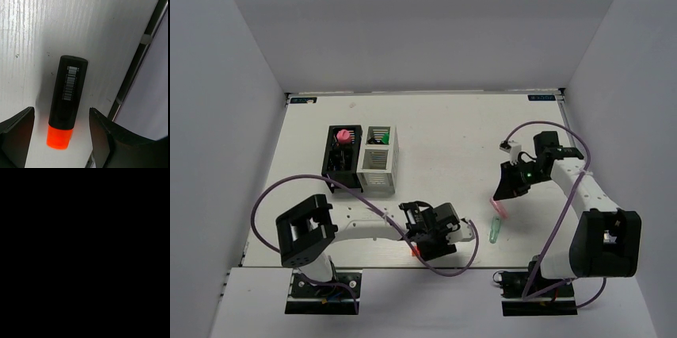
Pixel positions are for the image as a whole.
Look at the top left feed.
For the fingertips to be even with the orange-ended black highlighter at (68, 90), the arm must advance 0.7 cm.
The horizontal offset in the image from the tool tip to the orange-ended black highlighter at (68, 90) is 0.7 cm right.
